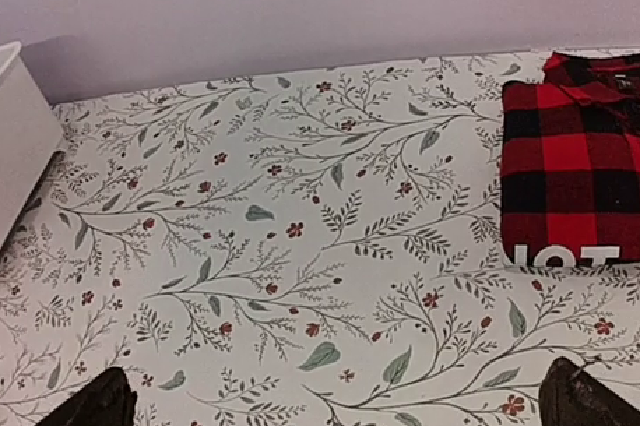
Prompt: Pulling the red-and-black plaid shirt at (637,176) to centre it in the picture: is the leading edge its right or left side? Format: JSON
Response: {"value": "left"}

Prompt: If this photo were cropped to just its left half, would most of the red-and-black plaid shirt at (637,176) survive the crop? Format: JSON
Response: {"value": "no"}

